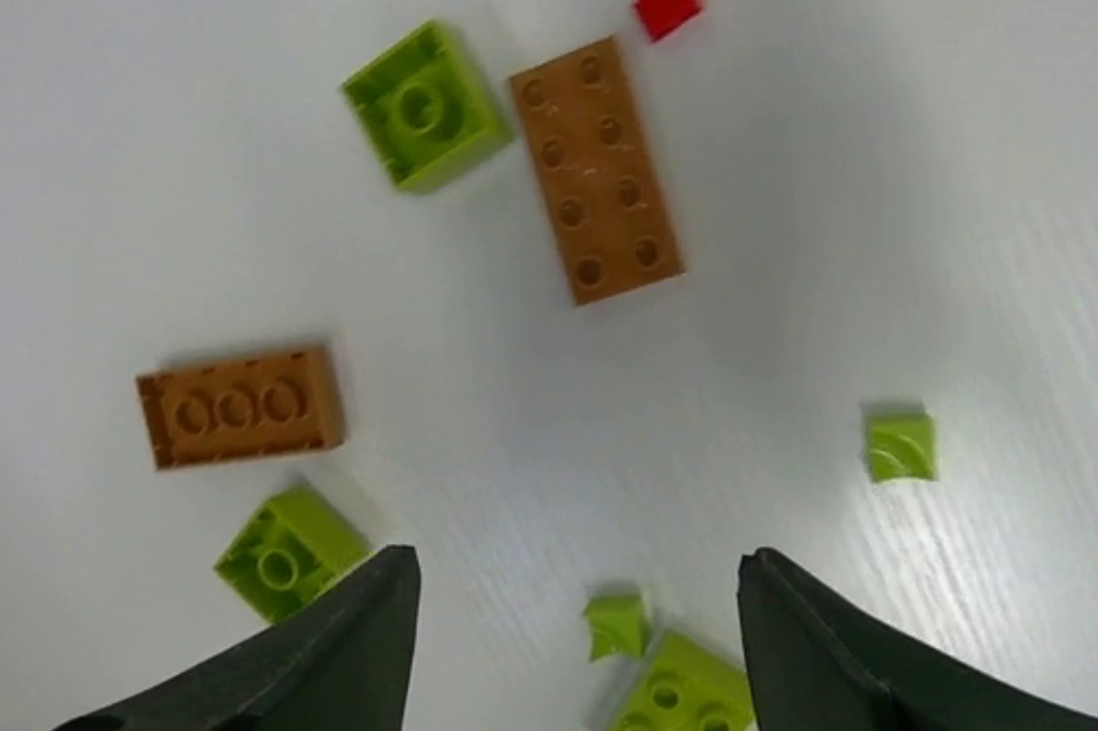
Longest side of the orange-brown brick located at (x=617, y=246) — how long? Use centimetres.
6.3 cm
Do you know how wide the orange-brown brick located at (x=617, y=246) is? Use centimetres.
3.0 cm
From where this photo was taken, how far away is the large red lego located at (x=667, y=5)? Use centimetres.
21.5 cm
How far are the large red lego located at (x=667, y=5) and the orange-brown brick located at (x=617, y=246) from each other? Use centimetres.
6.1 cm
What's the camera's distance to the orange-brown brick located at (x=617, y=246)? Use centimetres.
22.6 cm
